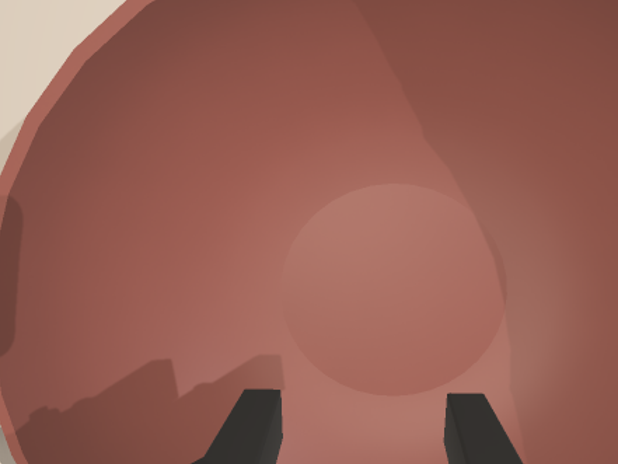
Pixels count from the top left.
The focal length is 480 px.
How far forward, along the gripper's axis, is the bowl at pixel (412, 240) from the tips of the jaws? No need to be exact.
0.06 m.
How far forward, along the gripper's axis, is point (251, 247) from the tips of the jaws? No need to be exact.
0.06 m.
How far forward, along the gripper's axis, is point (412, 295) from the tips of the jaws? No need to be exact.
0.06 m.
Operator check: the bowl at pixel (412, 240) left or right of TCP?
Hmm, right.
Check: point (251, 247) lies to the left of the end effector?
Yes.
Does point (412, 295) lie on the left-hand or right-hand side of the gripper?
I'm going with right.
